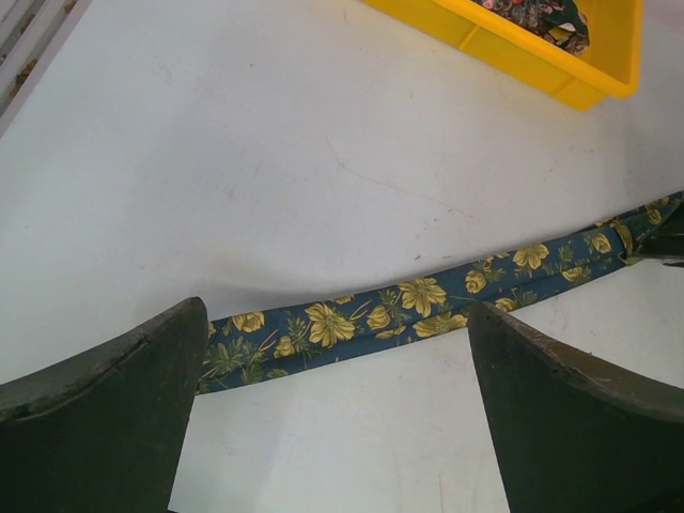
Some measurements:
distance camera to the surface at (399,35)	48.3 centimeters
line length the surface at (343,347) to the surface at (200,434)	12.4 centimeters
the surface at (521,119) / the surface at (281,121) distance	26.9 centimeters
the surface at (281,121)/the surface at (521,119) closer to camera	the surface at (281,121)
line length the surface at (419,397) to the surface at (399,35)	36.4 centimeters
